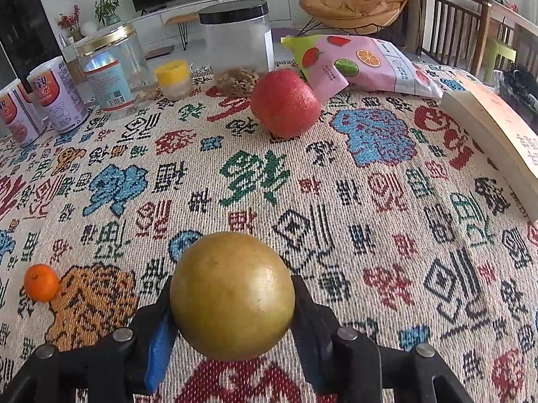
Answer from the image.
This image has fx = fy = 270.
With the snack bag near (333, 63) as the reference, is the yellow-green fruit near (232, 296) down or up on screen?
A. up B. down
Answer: B.
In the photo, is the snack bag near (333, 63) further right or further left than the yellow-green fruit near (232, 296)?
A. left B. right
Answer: B.
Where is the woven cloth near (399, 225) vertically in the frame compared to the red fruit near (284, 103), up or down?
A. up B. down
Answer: B.
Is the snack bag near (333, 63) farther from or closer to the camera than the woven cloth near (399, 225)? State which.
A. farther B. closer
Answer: A.
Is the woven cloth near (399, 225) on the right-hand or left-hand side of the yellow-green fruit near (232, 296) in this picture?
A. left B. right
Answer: B.
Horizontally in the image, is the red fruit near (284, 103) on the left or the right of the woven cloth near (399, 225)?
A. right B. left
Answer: B.
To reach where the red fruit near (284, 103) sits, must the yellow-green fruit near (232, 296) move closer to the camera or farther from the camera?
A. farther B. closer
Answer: A.
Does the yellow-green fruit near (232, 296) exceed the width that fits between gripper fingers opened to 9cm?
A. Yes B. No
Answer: B.
